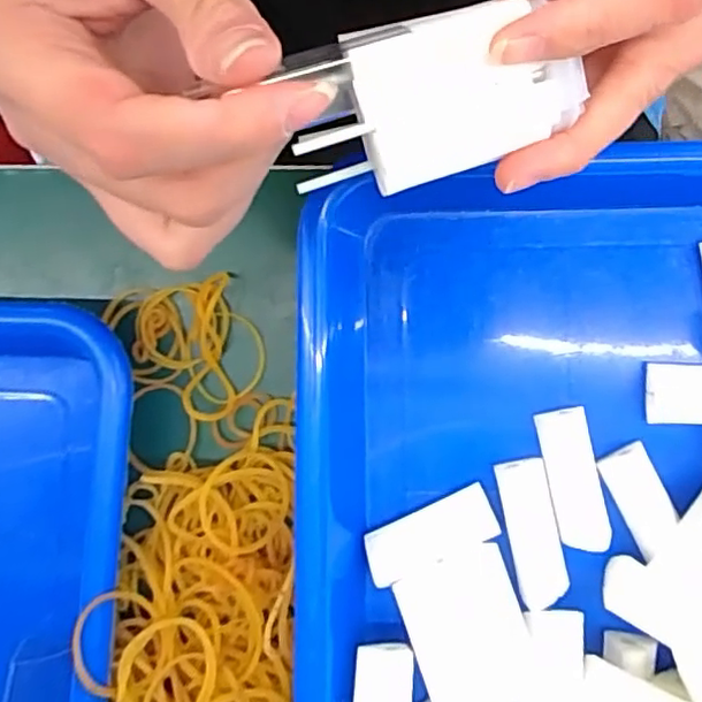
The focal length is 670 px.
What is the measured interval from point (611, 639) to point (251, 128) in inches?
8.25

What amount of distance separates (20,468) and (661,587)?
0.24 meters

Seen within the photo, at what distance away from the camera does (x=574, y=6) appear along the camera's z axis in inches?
5.10

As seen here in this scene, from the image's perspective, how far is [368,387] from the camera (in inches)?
10.02

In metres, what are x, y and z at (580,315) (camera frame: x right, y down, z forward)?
(0.086, -0.013, 0.239)

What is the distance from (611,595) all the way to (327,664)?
0.10 meters

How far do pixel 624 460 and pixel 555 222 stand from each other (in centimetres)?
8.9

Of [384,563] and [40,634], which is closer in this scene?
[384,563]

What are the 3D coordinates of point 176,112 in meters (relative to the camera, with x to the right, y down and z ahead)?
(-0.036, -0.050, 0.138)

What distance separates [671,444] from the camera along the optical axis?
9.14 inches

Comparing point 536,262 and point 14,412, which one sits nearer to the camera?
point 536,262

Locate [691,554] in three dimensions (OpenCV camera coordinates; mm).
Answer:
(115, 67, 224)

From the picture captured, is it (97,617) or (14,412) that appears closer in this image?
(97,617)

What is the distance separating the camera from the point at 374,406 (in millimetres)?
255

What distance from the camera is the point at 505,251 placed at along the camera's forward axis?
24.3 cm

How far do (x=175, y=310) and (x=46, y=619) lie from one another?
0.12 meters

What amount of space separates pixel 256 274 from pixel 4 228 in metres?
0.10

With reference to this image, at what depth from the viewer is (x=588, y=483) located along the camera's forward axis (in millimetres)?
236

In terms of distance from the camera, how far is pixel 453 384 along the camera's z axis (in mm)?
251

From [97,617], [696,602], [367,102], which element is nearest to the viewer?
[367,102]

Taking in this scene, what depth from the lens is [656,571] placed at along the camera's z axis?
0.743 feet

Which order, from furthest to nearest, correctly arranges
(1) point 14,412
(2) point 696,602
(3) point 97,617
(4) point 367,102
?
(1) point 14,412, (3) point 97,617, (2) point 696,602, (4) point 367,102

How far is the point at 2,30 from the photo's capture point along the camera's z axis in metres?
0.15
